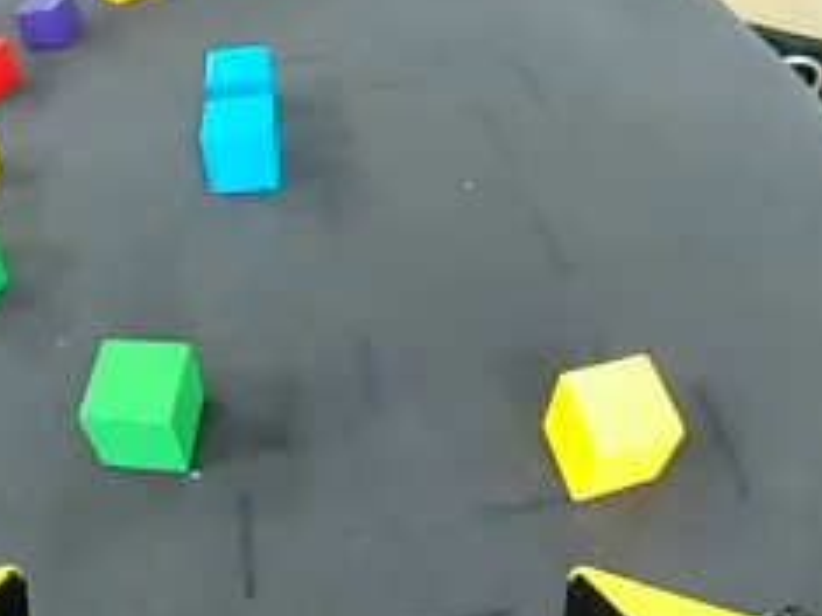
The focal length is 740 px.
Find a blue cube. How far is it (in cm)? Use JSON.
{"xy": [243, 155], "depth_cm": 30.6}
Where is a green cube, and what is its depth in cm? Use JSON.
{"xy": [141, 400], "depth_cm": 21.5}
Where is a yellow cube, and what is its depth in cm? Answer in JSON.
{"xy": [606, 425], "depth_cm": 19.9}
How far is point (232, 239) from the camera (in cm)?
30.0
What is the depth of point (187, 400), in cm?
22.7
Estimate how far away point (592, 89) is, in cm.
35.9
